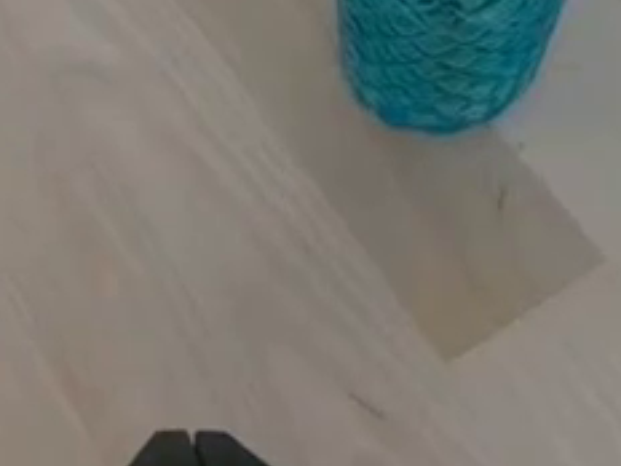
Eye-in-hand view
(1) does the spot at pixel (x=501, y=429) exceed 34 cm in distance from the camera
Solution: no
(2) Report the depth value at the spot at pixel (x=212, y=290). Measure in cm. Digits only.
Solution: 24.8
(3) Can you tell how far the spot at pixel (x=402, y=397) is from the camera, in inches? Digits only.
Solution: 9.4
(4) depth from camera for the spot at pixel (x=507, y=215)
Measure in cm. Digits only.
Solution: 25.1
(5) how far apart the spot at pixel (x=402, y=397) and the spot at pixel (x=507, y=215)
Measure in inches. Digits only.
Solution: 2.2
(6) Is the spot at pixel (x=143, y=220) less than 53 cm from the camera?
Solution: yes
